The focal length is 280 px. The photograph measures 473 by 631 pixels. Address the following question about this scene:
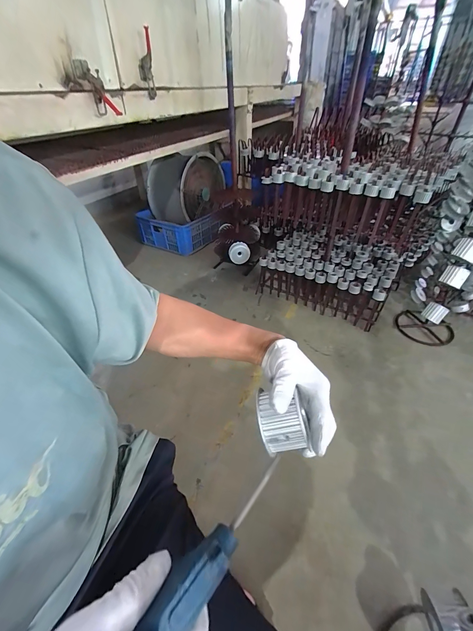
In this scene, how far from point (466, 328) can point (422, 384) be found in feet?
1.193

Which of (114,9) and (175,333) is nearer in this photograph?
(175,333)

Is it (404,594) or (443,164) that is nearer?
(404,594)

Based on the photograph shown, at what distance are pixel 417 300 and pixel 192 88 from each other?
46.06 inches

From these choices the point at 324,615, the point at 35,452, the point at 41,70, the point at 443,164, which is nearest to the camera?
the point at 35,452

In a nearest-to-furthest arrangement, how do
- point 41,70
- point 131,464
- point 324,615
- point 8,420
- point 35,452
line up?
point 8,420
point 35,452
point 131,464
point 324,615
point 41,70

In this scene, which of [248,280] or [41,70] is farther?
[248,280]

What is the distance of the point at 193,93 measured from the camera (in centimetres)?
109.2

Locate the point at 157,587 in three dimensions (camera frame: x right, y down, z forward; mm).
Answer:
(-54, 185, 189)

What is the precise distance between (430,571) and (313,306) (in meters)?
0.835

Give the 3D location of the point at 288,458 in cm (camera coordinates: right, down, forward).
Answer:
(13.3, 36.3, 70.5)

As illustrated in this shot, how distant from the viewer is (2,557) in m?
0.192

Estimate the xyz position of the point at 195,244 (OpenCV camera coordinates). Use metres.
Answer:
(-0.244, -0.426, 1.657)

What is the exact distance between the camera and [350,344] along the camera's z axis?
1.025m

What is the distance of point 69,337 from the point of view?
0.212m

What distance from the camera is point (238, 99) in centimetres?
148.1

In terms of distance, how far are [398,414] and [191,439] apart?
60.4 centimetres

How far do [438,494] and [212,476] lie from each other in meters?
0.530

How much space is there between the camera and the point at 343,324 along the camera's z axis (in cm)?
109.6

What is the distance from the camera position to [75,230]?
201 mm

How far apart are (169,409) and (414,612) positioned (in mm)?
676

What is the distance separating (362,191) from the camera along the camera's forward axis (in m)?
0.807

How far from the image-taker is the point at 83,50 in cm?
67.8
